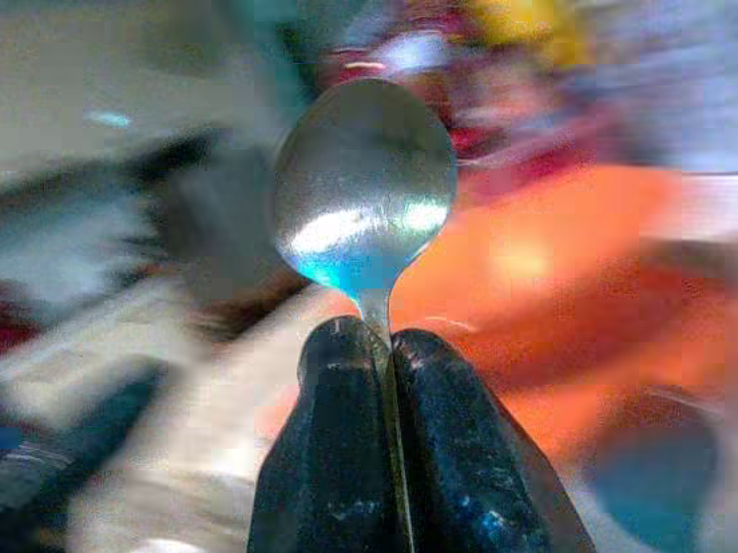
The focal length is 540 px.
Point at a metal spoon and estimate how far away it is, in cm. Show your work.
Pixel: (364, 180)
Endpoints: (321, 281), (405, 89)
Apparent size = √((405 − 321)² + (281 − 89)²) = 210 px
True size ≈ 4.9 cm
Depth = focal length × true size ÷ apparent size = 540 × 4.9 ÷ 210 = 12.6 cm
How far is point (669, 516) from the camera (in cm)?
19.3
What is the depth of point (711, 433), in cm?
20.6
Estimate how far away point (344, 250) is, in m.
0.120
